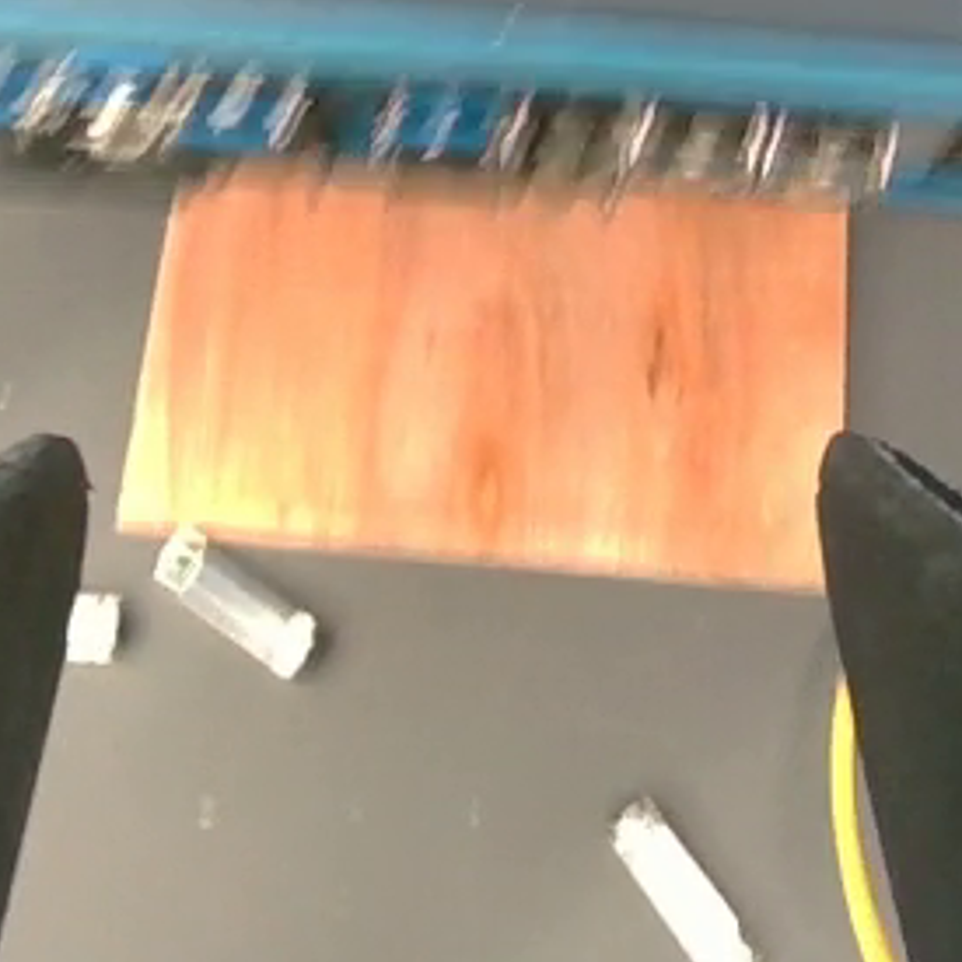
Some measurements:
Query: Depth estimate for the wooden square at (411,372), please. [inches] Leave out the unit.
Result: 17.2
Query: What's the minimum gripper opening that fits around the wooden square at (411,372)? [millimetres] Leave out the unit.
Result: 114
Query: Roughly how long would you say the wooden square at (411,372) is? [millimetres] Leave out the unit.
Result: 221
